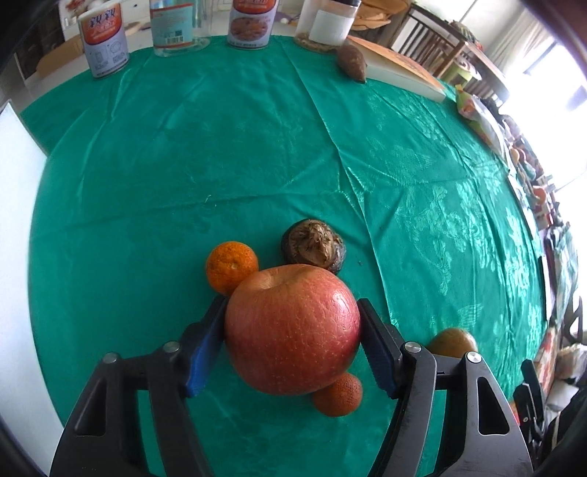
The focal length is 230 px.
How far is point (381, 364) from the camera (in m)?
0.07
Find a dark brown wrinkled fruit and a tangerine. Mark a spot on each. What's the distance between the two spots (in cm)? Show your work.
Dark brown wrinkled fruit: pixel (313, 250), depth ≈ 13.2 cm
Tangerine: pixel (230, 266), depth ≈ 12.0 cm
Offset in the image plane ≈ 4.7 cm
Depth offset = 13.2 − 12.0 = 1.2 cm
Distance = √(offset in the image plane² + depth offset²) = √(4.7² + 1.2²) = 4.9 cm
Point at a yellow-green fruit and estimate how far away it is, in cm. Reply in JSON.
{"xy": [453, 343], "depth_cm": 12.8}
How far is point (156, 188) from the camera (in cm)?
14.5
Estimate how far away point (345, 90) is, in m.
0.23
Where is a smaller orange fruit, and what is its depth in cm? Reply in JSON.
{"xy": [338, 394], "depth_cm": 10.8}
